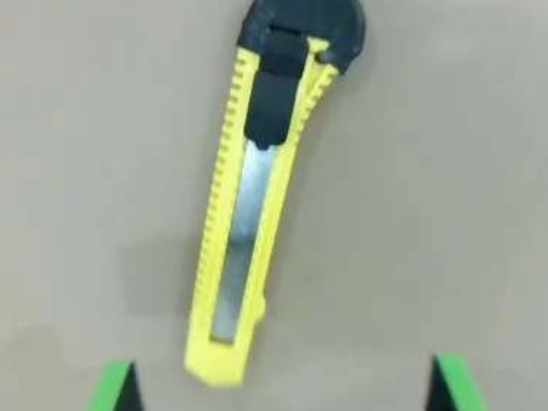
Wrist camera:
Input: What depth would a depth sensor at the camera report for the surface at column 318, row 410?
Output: The depth is 20.5 centimeters.
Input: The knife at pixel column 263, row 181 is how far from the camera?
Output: Looks like 17.1 centimeters.
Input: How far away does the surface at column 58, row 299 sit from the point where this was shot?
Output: Looks like 19.0 centimeters.
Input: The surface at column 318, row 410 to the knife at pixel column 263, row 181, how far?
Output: I'd say 9.9 centimeters.
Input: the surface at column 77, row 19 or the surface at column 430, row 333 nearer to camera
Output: The surface at column 77, row 19, it seems.
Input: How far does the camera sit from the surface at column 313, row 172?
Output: The depth is 17.7 centimeters.
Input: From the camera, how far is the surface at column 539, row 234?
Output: Around 18.4 centimeters.
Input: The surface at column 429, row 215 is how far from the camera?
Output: That's 18.1 centimeters.
